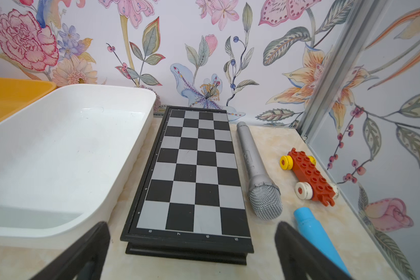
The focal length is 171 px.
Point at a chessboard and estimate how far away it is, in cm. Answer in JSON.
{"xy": [192, 170], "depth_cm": 29.1}
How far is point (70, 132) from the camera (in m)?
0.407
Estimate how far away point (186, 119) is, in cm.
41.3
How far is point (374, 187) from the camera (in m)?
0.309
